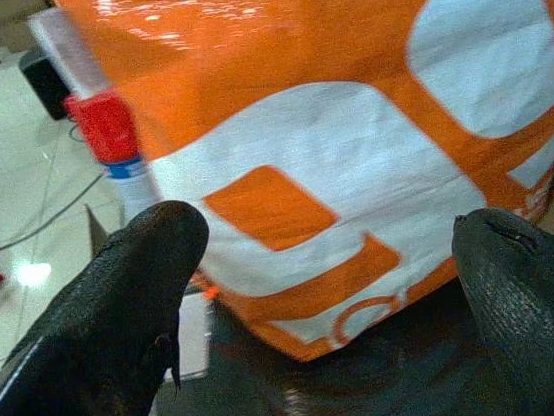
> depth of the spot at pixel x=229, y=413
(Unit: centimetres) Just the number.
33.1
> Quick one: the spot at pixel x=326, y=122 or the spot at pixel x=335, y=219, which is farther out from the camera?
spot at pixel x=335, y=219
> I'd like to know the distance between the spot at pixel x=326, y=122 and the spot at pixel x=286, y=112. (Unit: centimetres) Just the number.
2.2
